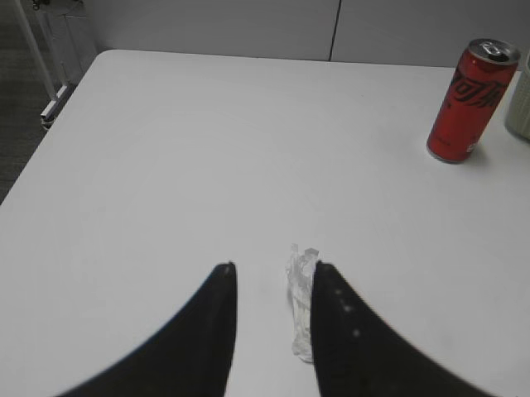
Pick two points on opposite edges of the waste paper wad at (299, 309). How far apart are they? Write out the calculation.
Real size ≈ 10.5 cm
Opposite edges: (297, 356), (303, 251)
Size in pixels = √((303 - 297)² + (356 - 251)²) = 105 px
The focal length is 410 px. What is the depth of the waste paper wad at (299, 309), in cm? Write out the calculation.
Depth = focal length · real size / size in pixels = 410 · 10.5 / 105 = 41.0 cm
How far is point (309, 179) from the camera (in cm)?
49.3
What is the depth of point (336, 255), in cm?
41.9
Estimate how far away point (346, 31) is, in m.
0.647
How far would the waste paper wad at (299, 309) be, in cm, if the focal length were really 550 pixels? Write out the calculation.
Depth = focal length · real size / size in pixels = 550 · 10.5 / 105 = 55.0 cm
